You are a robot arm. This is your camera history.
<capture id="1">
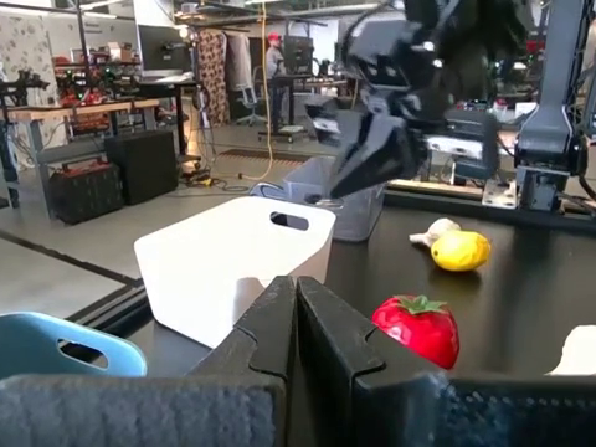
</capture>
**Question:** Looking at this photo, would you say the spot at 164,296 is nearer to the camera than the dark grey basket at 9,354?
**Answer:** No.

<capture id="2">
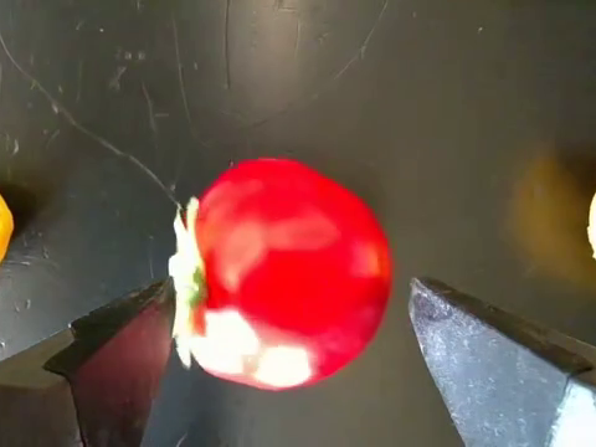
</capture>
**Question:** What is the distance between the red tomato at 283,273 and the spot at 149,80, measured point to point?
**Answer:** Roughly 94 mm.

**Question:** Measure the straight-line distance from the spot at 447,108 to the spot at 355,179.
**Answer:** Roughly 44 mm.

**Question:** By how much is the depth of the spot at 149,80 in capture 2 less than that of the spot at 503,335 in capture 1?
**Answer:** 248 mm.

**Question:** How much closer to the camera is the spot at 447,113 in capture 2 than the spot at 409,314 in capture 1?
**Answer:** 153 mm.

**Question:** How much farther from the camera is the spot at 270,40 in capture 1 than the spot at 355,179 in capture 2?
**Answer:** 4477 mm.

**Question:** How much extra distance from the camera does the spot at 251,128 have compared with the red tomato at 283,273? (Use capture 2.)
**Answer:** Roughly 48 mm.

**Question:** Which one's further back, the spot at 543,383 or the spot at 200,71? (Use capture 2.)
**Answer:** The spot at 200,71.

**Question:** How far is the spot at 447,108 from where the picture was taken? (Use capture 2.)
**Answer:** Roughly 162 mm.

